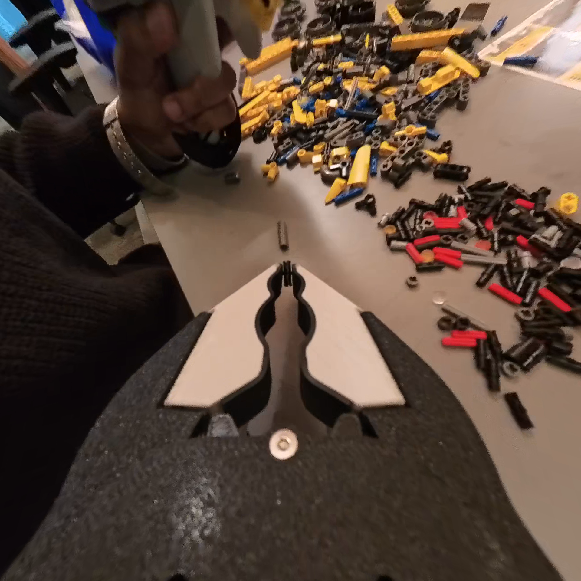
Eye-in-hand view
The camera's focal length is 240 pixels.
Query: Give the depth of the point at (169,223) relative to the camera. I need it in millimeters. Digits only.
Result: 235
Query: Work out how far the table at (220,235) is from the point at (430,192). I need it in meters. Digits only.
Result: 0.171
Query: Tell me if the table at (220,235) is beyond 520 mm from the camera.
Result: nope
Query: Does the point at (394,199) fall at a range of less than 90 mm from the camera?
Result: nope
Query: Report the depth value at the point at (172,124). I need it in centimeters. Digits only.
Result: 20.5
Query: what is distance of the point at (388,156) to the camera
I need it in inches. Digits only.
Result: 8.1
